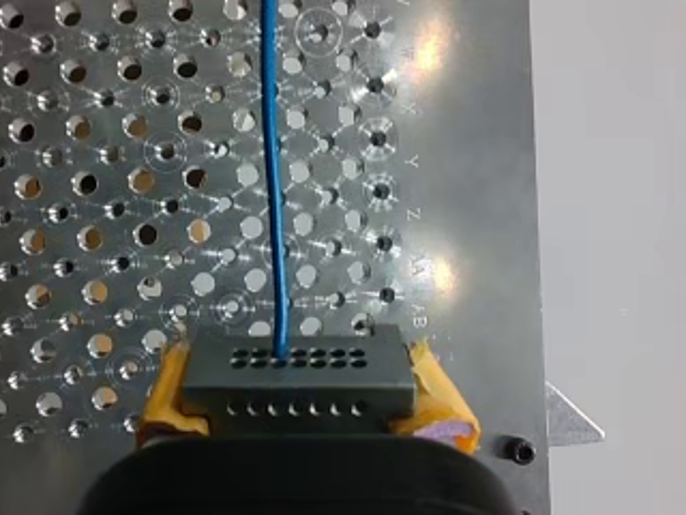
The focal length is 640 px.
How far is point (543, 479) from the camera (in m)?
0.26
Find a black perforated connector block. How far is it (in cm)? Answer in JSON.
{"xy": [339, 389], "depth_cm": 11.0}
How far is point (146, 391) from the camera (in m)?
0.24
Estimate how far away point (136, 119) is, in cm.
23.9
